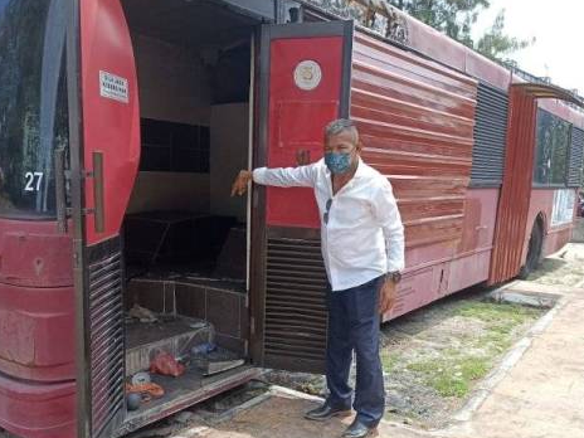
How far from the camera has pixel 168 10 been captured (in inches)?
176

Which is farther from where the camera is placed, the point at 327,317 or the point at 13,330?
the point at 327,317

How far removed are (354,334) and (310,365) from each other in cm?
62

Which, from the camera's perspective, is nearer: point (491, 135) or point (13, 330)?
point (13, 330)

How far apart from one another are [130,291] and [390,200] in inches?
90.0

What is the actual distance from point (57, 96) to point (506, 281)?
7.65 metres

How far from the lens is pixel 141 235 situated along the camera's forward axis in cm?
524

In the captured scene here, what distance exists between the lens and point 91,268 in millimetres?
2449

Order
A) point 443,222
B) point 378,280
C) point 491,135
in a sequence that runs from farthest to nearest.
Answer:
point 491,135 > point 443,222 > point 378,280

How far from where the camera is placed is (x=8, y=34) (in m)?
2.65

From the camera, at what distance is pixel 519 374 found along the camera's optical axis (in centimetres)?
445

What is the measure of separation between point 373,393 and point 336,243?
0.88 metres

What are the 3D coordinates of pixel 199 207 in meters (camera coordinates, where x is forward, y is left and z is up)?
(6.30, 1.03, 0.13)

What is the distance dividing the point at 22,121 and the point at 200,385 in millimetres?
1868

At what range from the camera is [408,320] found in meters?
6.20

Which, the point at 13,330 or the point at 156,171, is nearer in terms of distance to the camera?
the point at 13,330

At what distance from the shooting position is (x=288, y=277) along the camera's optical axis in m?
3.72

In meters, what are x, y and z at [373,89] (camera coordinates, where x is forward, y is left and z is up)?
(4.11, -0.58, 0.92)

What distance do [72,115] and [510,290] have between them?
22.2 feet

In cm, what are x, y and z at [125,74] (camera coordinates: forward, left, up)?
(271, 80, 69)

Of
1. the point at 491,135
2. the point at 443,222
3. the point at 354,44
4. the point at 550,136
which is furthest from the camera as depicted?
the point at 550,136

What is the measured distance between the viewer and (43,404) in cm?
253

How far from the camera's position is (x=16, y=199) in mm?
2600
